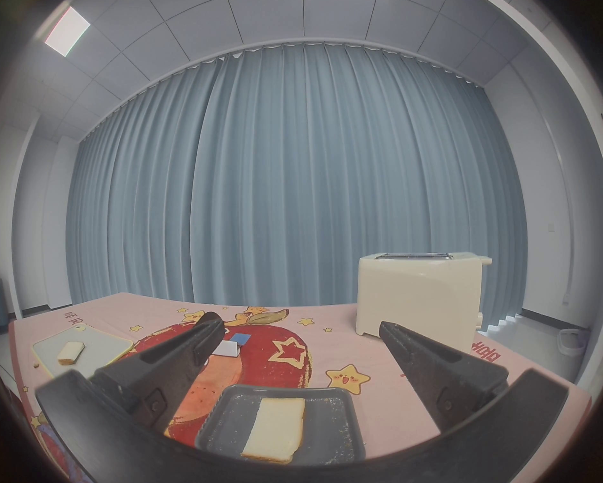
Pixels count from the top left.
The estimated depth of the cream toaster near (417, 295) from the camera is 0.228 m.
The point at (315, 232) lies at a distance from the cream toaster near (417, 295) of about 0.756 m.
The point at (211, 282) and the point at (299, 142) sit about 1.090 m from each other.
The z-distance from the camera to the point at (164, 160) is 1.031 m.
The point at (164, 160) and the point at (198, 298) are 1.107 m apart.
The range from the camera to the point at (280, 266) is 0.980 m.
